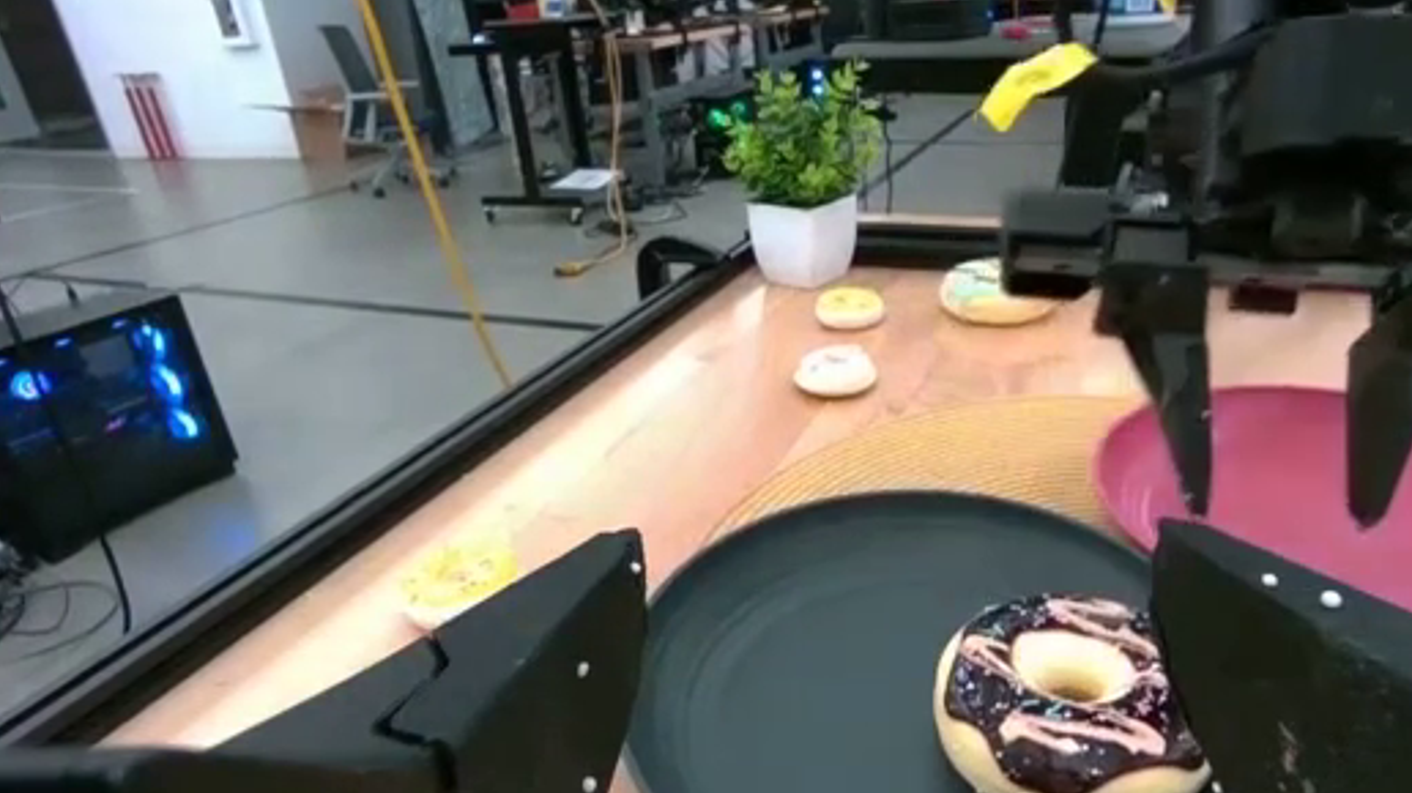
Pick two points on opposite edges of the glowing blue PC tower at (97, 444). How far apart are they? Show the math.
True size: about 55.0 cm
Opposite edges: (31, 312), (134, 518)
Size in pixels = sqrt((134 - 31)^2 + (518 - 312)^2) = 230 px
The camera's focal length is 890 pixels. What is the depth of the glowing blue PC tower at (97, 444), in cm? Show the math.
Depth = focal length * true size / size in pixels = 890 * 55.0 / 230 = 212.8 cm
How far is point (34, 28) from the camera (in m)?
5.18
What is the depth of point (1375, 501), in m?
0.26
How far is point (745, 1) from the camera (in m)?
4.93
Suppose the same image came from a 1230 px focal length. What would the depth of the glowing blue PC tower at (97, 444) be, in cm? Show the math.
Depth = focal length * true size / size in pixels = 1230 * 55.0 / 230 = 294.1 cm
